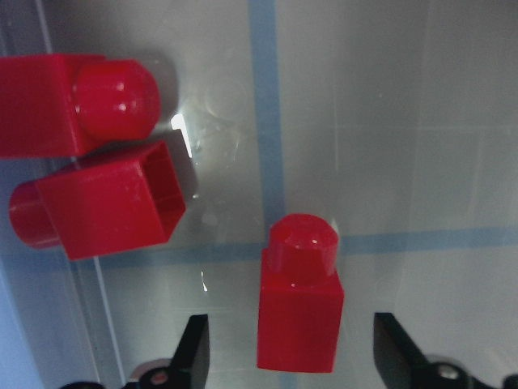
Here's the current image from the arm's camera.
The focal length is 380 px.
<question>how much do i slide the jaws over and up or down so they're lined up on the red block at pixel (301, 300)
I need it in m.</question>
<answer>0.002 to the right / 0.022 up</answer>
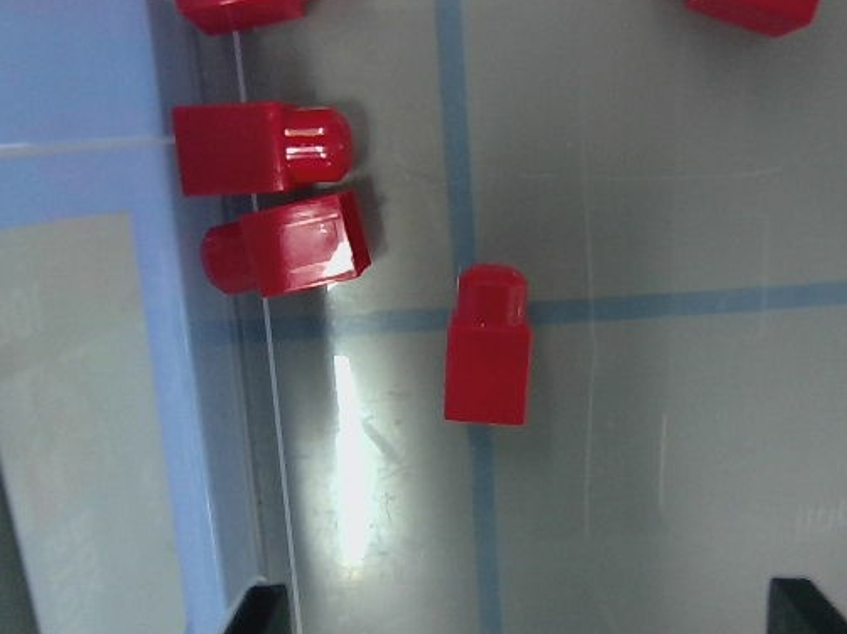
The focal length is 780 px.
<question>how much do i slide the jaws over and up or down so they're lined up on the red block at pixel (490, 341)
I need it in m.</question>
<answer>0.004 to the left / 0.035 up</answer>
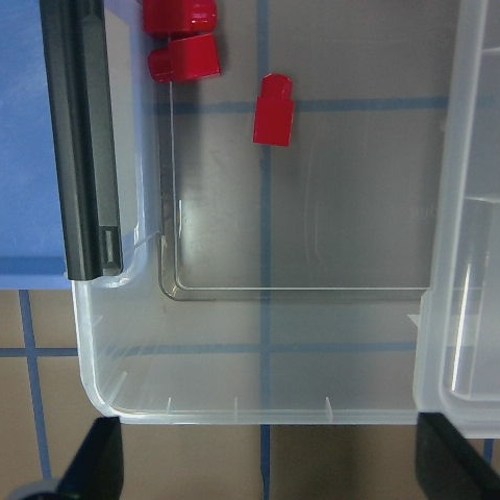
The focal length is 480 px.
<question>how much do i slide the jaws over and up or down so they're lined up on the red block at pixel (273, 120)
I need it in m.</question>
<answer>0.022 to the right / 0.138 up</answer>
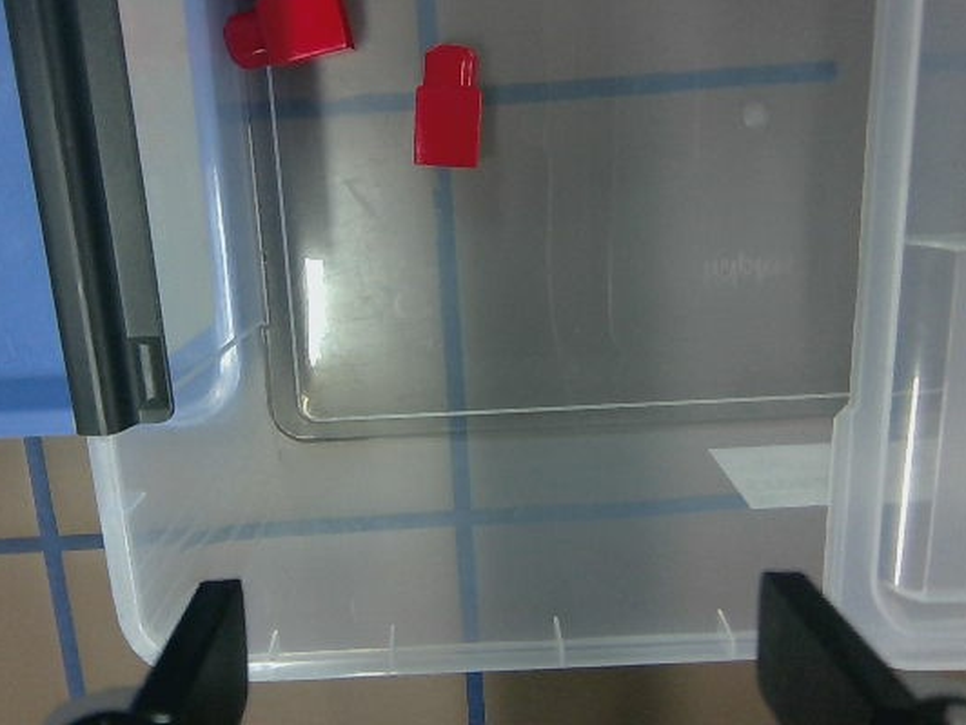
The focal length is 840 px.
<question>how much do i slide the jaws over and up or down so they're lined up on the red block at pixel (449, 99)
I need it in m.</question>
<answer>0.006 to the left / 0.120 up</answer>
